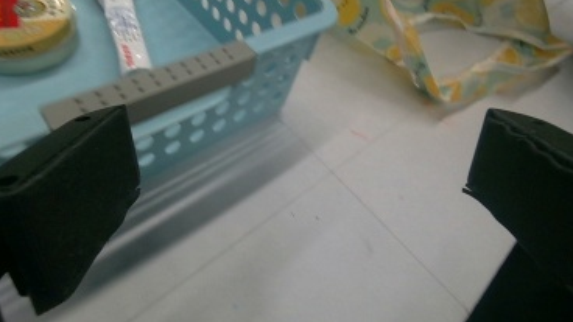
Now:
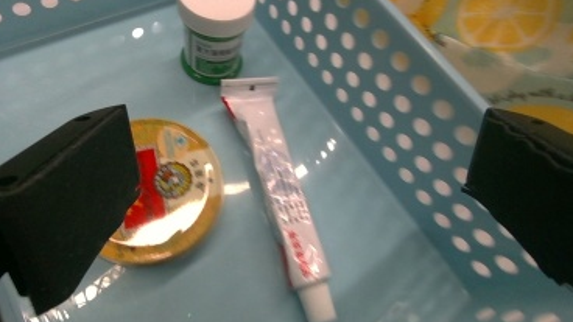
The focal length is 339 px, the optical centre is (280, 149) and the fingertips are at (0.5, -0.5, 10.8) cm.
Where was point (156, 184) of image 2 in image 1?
[14, 9]
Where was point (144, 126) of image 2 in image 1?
out of view
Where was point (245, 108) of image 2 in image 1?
out of view
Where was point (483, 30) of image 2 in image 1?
out of view
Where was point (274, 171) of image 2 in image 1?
[119, 17]
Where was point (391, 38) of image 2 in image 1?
out of view
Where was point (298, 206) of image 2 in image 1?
[134, 34]
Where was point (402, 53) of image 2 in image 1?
out of view
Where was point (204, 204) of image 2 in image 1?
[54, 23]
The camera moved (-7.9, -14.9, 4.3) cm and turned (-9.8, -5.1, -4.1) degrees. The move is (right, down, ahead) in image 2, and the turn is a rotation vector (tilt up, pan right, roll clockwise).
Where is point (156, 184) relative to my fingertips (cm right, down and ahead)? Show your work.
Same point in image 1: (14, 9)
Lens distortion: small
With the camera's turn undone = (14, 9) rotated by (9.8, 5.1, 4.1) degrees = (51, -72)
Parallax in y = -72 - 184 = -256 px
Pixels from centre = -72 - 149 = -221 px
Depth = (focal length * move down - pixels from centre * move ahead) / parallax = (339 * (-14.9) - (-221) * 4.3) / (-256) = (-5051.1 - (-950.3)) / (-256) = -4100.8 / (-256) = 16.0 cm
Right of the camera = (x - centre x) * depth / focal length = (156 - 280) * 16.0 / 339 = -5.9 cm
Down from the camera = (y - centre y) * depth / focal length = (184 - 149) * 16.0 / 339 = 1.7 cm
From the fingertips = (right, down, depth) - fingertips = (-5.9, 1.7, 16.0) - (0.5, -0.5, 10.8) = (-6.4, 2.2, 5.2) cm
Between the fingers? no
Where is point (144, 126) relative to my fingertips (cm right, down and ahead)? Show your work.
Same point in image 1: out of view, so can't triangulate
Depth ~ 16.8 cm
Right of the camera = (x - centre x) * depth / focal length = (144 - 280) * 16.8 / 339 = -6.7 cm
Down from the camera = (y - centre y) * depth / focal length = (126 - 149) * 16.8 / 339 = -1.1 cm
From the fingertips = (right, down, depth) - fingertips = (-6.7, -1.1, 16.8) - (0.5, -0.5, 10.8) = (-7.2, -0.6, 6.0) cm
Between the fingers? no
